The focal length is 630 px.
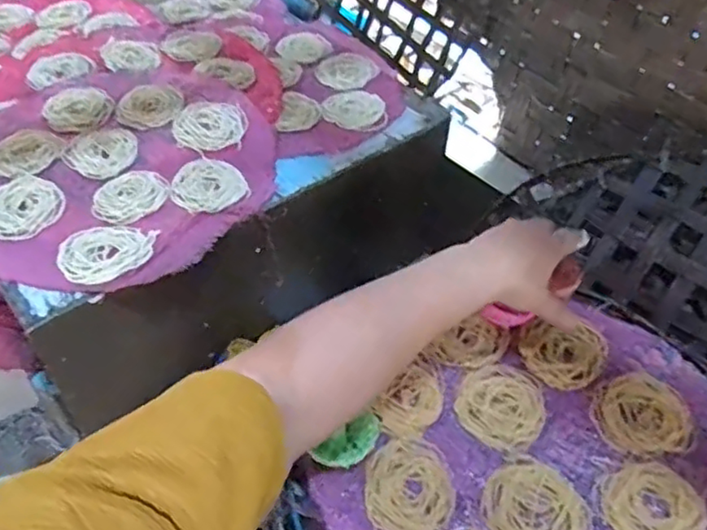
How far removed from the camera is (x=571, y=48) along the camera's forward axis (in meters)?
0.805

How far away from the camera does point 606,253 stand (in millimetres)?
671

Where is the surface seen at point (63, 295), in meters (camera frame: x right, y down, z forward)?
(-0.257, 0.027, 0.546)

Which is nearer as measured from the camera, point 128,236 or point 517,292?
point 517,292

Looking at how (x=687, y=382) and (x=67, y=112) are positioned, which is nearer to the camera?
(x=687, y=382)

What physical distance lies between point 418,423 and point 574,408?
134mm

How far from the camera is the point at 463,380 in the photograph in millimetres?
550

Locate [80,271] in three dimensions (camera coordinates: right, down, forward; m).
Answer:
(-0.249, 0.007, 0.563)

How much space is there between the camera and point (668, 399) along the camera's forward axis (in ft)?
1.775

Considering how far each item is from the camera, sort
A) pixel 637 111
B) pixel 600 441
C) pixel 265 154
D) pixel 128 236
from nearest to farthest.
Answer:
pixel 600 441 → pixel 128 236 → pixel 265 154 → pixel 637 111

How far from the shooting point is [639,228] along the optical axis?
0.657m

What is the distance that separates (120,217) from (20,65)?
33.0 centimetres

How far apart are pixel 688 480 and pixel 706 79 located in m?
0.421

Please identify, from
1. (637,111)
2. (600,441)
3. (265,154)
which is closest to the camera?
(600,441)

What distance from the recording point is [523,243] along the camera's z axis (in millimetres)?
473

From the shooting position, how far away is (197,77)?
78.0 centimetres

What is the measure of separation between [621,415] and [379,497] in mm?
217

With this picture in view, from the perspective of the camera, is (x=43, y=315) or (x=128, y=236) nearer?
(x=43, y=315)

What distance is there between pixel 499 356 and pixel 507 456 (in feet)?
0.313

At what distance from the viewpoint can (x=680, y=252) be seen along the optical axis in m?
0.633

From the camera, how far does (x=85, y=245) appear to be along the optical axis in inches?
22.92

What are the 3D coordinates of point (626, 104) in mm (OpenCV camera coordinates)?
(327, -192, 773)

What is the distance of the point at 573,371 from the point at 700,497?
0.436 feet
